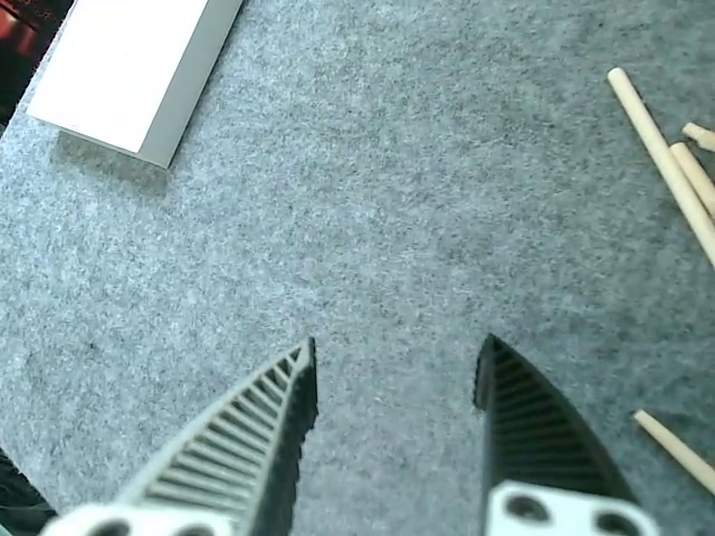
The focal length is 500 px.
1. Work out how far the white box seen at (129,66) is from the camera's viewpoint. Use a full sentence.
The distance between the lens and the white box seen at (129,66) is 27.0 cm.
2. Pick the nearer of pixel (244,324) and pixel (542,328). Use a full sentence.
Depth-wise, of pixel (244,324) and pixel (542,328), the nearer is pixel (542,328).
3. Please tell me whether pixel (91,269) or pixel (660,199) is farther from the camera. Use a full sentence.
Depth comparison of pixel (91,269) and pixel (660,199): the farther is pixel (91,269).
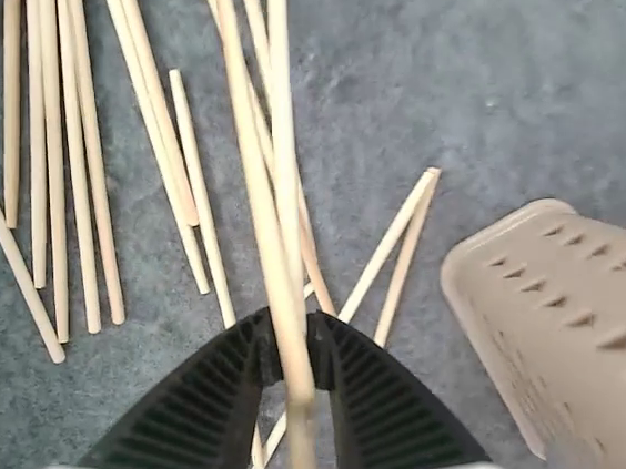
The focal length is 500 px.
4. Work out how far pixel (30,31) is from the camera's viewpoint. Use a full sentence.
The distance between the lens and pixel (30,31) is 20.6 cm.
5. Pick the nearer of pixel (389,369) and pixel (82,150). Use a full sentence.
Depth-wise, of pixel (389,369) and pixel (82,150), the nearer is pixel (389,369).
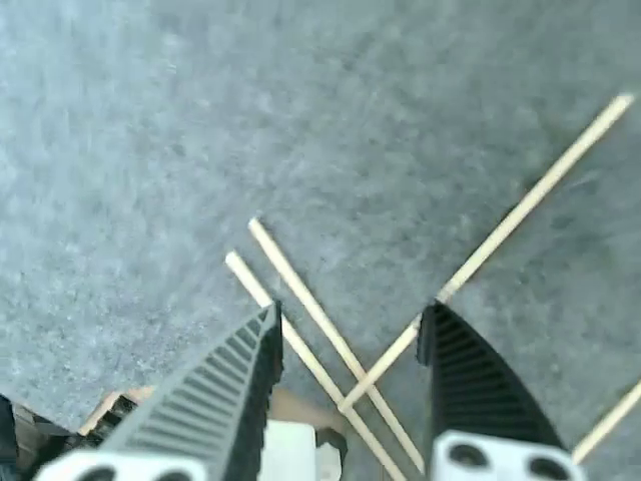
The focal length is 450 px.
6. Work out how far the crossed chopsticks seen at (309,311) is from the camera's viewpoint. Use a full sentence.
The distance between the lens and the crossed chopsticks seen at (309,311) is 21.1 cm.
